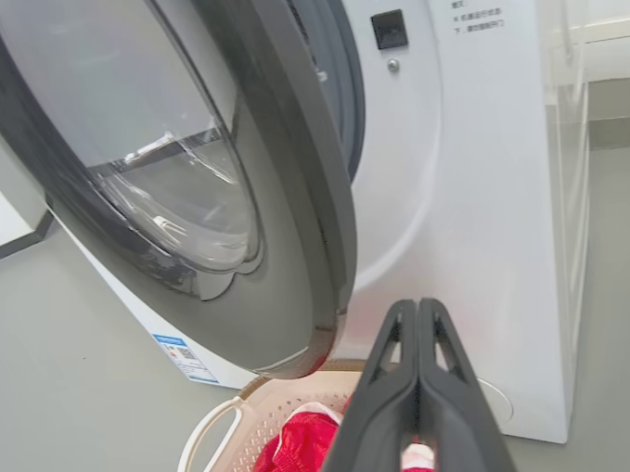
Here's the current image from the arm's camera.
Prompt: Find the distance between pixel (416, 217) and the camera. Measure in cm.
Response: approx. 38.1 centimeters

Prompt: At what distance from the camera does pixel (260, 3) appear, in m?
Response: approx. 0.184 meters

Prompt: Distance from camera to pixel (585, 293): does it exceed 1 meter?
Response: no

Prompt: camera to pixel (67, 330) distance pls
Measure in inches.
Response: approx. 46.5 inches

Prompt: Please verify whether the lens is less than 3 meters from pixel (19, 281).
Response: yes

